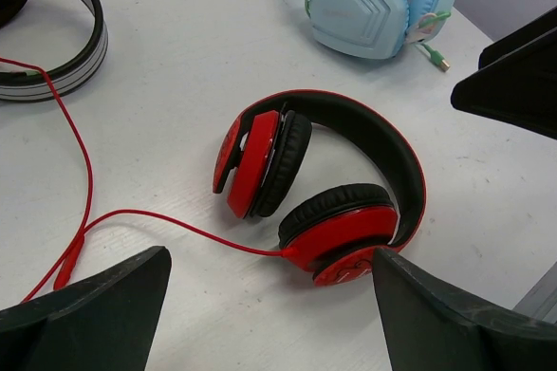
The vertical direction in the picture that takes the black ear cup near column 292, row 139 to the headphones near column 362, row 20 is up.
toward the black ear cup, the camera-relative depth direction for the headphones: closer
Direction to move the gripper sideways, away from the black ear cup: left.
